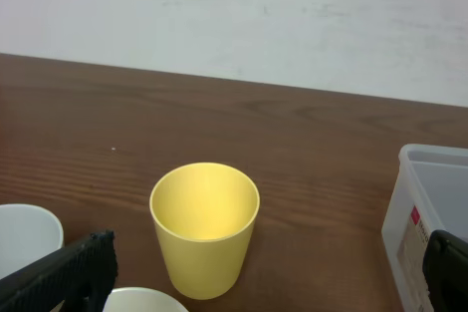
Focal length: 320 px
<question>If the yellow cup at 205,195 were shoved straight toward the white cup at 1,236, which way would it slide in the camera's view, right or left?</question>
<answer>Left.</answer>
<question>A person faces the camera. To push the white cup at 1,236 toward the yellow cup at 205,195, which way should they slide it, their left or right?</question>
<answer>Left.</answer>
